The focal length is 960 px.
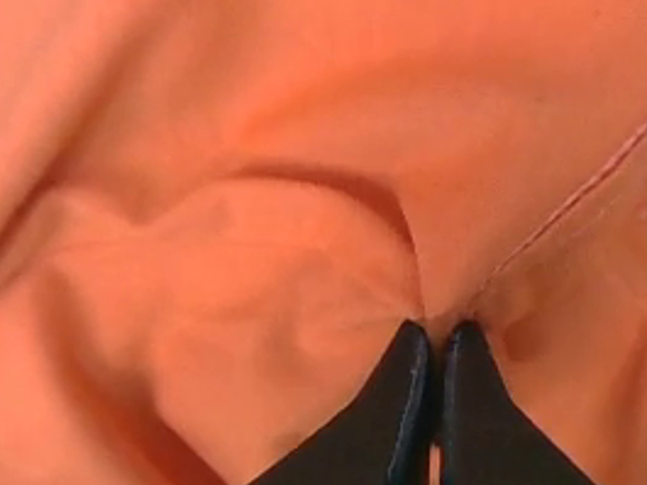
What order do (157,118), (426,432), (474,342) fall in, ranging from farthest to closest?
1. (157,118)
2. (474,342)
3. (426,432)

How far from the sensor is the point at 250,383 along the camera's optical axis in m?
0.178

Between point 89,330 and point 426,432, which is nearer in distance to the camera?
point 426,432

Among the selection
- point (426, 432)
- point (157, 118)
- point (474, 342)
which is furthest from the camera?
point (157, 118)

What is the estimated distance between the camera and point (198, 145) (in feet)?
0.560

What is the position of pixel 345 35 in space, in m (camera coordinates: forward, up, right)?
(0.156, 0.034, 0.004)

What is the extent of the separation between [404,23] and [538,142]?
0.029 meters

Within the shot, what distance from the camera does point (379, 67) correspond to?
15.6 centimetres

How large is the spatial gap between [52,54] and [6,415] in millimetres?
67

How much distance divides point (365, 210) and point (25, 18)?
0.215 feet

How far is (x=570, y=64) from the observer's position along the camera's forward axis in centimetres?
14.4

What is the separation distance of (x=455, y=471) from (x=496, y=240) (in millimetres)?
67

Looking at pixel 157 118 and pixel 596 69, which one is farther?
pixel 157 118

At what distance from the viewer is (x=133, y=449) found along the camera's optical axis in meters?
0.184

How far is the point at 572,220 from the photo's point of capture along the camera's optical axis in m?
0.154

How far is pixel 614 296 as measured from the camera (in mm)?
165

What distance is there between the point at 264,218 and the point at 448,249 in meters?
0.035

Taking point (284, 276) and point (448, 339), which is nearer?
point (448, 339)

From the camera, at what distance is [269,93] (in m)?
0.164

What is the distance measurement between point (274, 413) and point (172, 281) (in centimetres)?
3.0

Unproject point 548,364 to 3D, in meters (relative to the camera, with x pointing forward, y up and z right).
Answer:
(0.165, -0.021, 0.039)

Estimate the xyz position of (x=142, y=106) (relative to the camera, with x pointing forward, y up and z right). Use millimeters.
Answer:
(168, 23, -30)

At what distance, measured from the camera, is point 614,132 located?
144 millimetres
